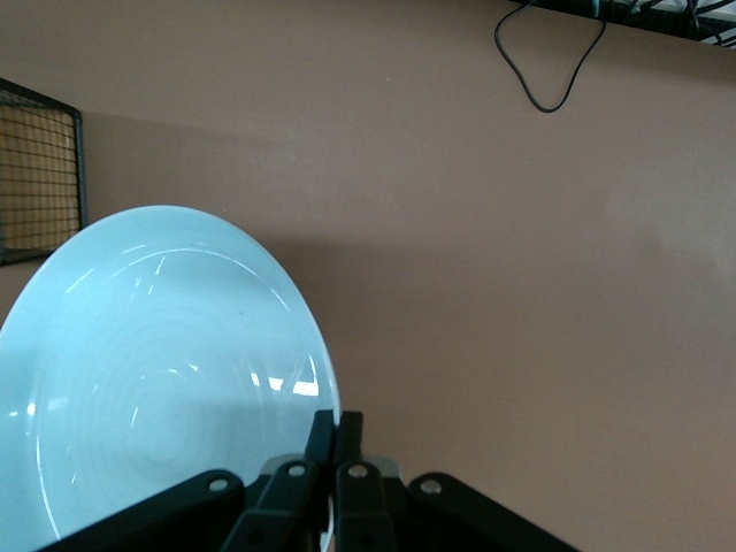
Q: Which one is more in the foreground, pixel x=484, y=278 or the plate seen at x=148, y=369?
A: The plate seen at x=148, y=369
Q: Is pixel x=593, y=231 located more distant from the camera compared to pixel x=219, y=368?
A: Yes
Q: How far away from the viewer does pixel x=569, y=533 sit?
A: About 70.3 centimetres
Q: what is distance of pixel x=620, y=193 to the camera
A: About 60.6 centimetres
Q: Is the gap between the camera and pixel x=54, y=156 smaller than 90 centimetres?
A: Yes
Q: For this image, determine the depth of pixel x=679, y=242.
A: About 63.2 centimetres
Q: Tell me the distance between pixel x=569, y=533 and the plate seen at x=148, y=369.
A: About 76.0 centimetres
